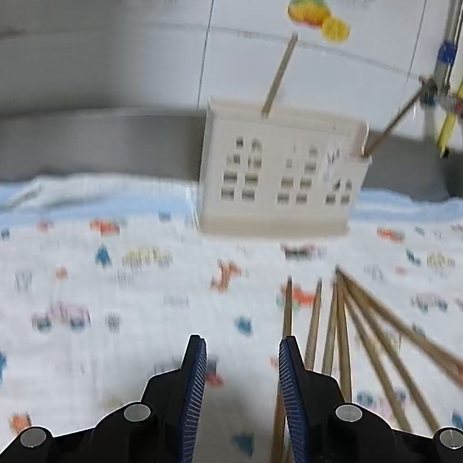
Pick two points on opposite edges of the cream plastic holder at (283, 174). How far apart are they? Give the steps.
True size ≈ 15.3 cm
Edges: (278, 237), (291, 109)
Size in the image = sqrt((291 - 278)^2 + (237 - 109)^2) = 129 px
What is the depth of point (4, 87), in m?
0.325
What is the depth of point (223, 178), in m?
0.354
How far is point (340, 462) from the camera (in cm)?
6.6
